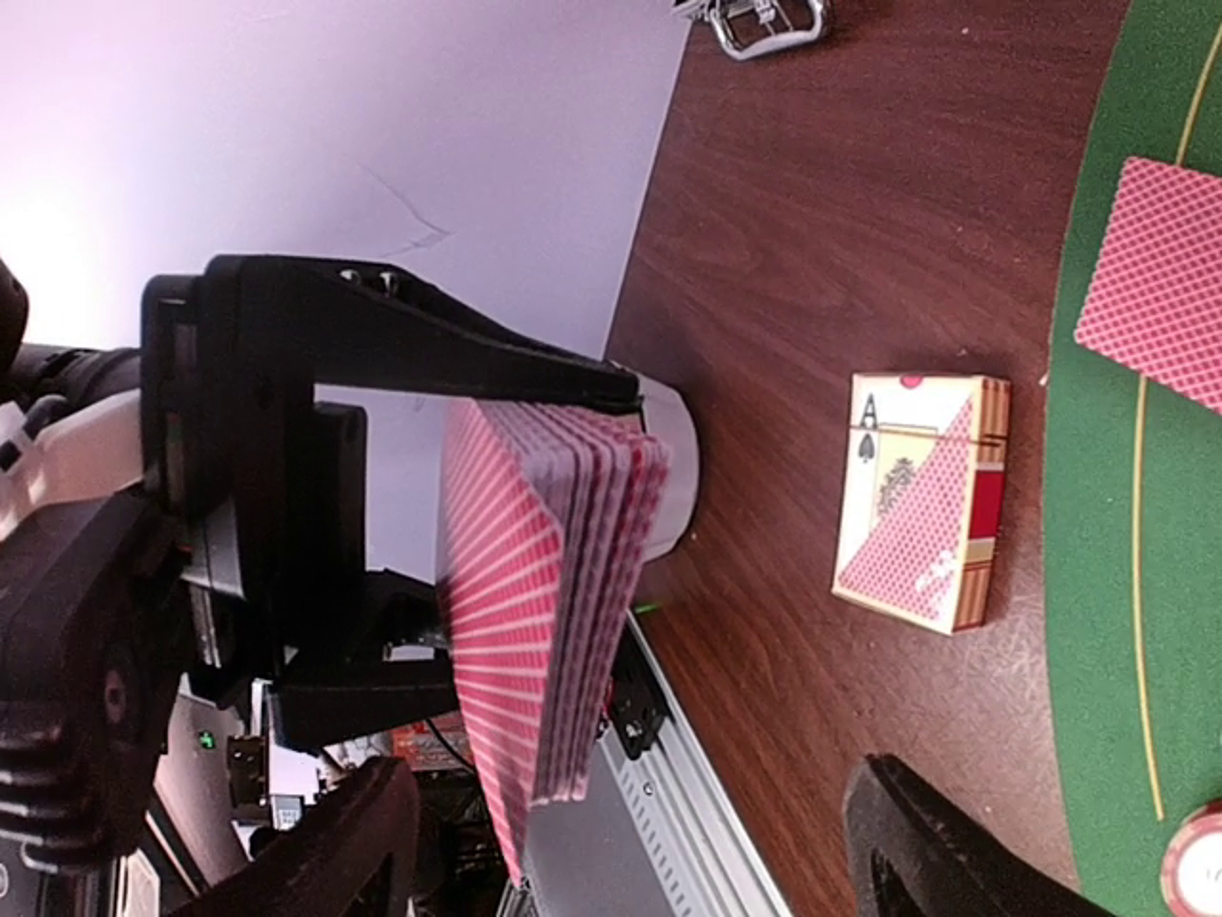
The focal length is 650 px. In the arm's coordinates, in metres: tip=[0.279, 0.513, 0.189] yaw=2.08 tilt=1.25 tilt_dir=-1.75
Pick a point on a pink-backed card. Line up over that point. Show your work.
Pink-backed card: at (1152, 316)
Where the gripper would land: (631, 800)
Error right in the picture ≈ 0.035 m
Error up in the picture ≈ 0.100 m
Picture right, in the arm's axes = (cos(yaw), sin(yaw)) = (cos(2.08), sin(2.08)) = (-0.487, 0.873)
Picture up, in the arm's axes = (-sin(yaw), cos(yaw)) = (-0.873, -0.487)
Move = error right × picture right + error up × picture up = 0.035 × (-0.487, 0.873) + 0.100 × (-0.873, -0.487) = (-0.104, -0.018) m
Goal = tip + move = (0.279, 0.513) + (-0.104, -0.018) = (0.175, 0.495) m
Length of the move = √((-0.104)² + (-0.018)²) = 0.106 m
Lined up before moving (within 0.02 m)? 0.106 ≥ 0.02, so no
